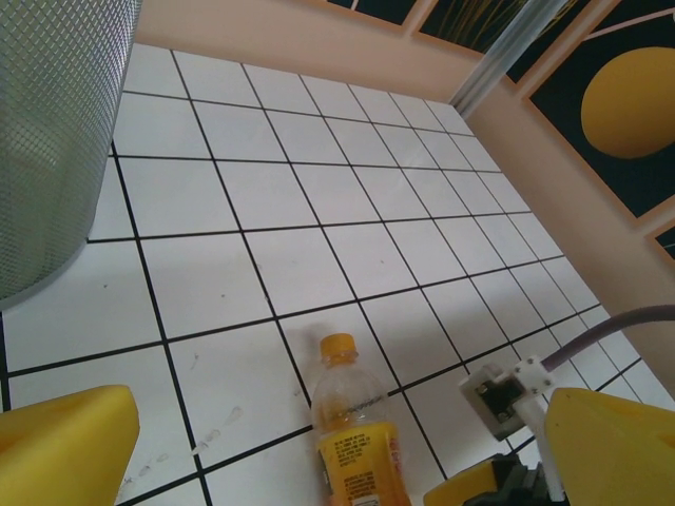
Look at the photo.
Straight-line range from the fingertips to the orange cap: twenty-six centimetres.
